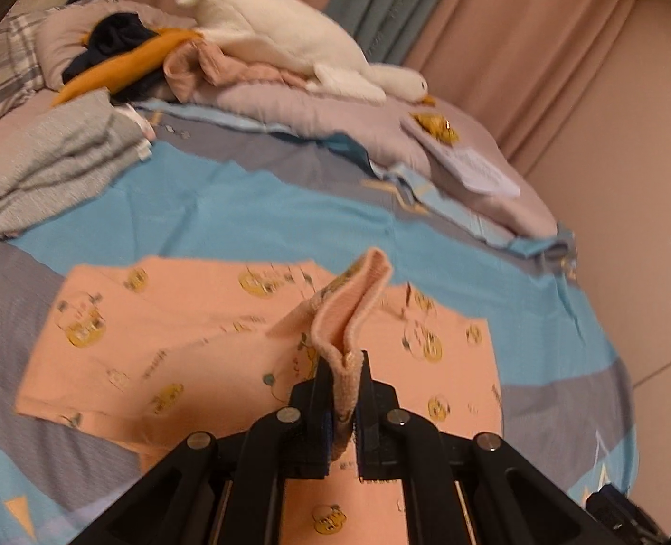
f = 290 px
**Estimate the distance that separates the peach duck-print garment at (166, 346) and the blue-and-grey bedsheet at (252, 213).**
approx. 17.7cm

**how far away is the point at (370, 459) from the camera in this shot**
approx. 6.1cm

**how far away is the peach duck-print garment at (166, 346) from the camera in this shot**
approx. 17.9cm

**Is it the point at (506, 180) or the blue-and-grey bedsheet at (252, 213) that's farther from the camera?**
the point at (506, 180)

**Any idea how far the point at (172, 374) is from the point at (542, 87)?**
approx. 174.6cm

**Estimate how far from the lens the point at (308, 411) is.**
approx. 7.7cm

